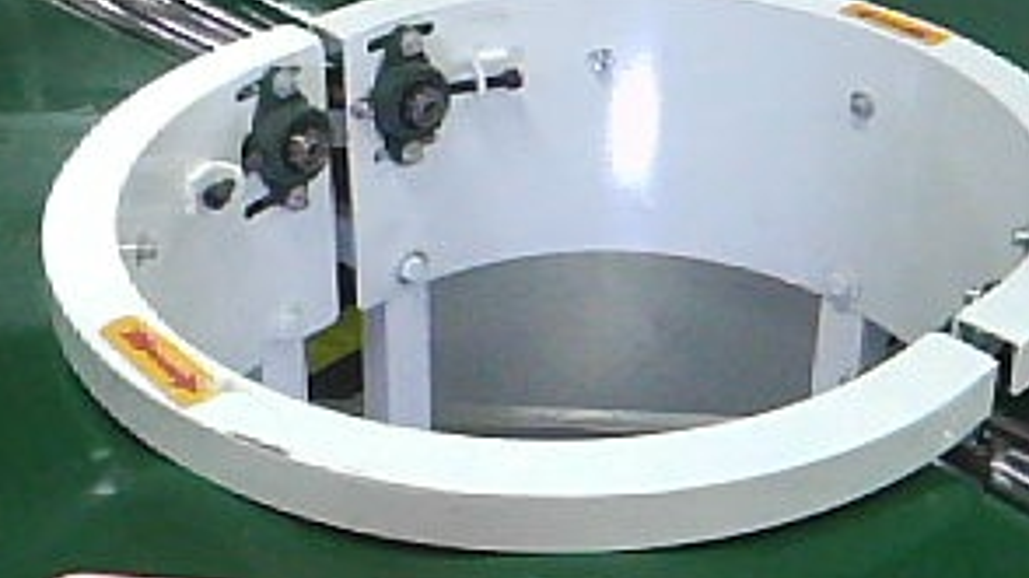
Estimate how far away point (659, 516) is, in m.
0.762
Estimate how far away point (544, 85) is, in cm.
130.6
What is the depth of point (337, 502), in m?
0.778
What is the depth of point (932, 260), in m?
1.208
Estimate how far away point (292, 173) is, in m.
1.178
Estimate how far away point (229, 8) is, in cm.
138.5
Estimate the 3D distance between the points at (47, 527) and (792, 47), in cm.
66.0
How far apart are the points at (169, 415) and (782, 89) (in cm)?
60.0
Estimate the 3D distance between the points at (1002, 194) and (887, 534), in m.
0.376
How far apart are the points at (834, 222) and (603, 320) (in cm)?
114.2
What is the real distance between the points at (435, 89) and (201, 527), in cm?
52.0
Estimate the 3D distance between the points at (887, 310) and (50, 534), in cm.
68.1
